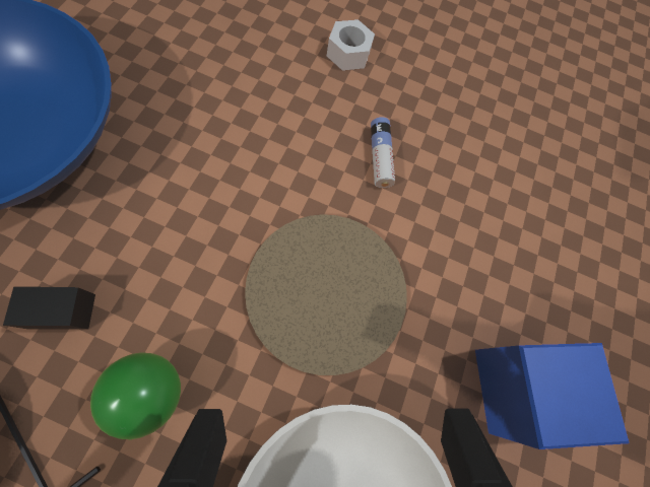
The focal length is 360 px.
### How far is the ball @ [135, 396] from where the picture was taken? Answer in a sentence.
The distance from the camera to the ball @ [135, 396] is 16.3 centimeters.

### At what distance from the camera does the nut @ [352, 38] appear? Answer in a sentence.
From where the picture was taken, the nut @ [352, 38] is about 29.1 centimeters away.

### Does the block @ [550, 396] sit beyond the 8.3 centimeters mark from the camera? Yes or no?
Yes.

### What's the depth to the battery @ [382, 152]? Answer in a sentence.
As far as I can tell, the battery @ [382, 152] is 25.0 centimeters from the camera.

